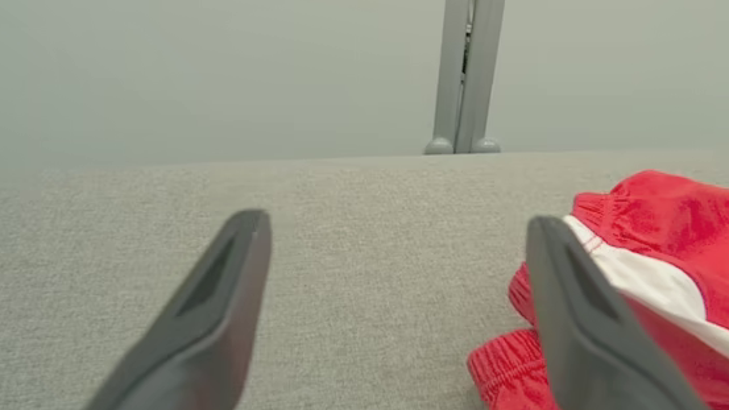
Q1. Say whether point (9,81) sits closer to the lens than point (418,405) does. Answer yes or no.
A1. no

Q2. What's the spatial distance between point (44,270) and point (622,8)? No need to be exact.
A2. 75 cm

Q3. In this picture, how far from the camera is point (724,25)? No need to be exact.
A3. 85 cm

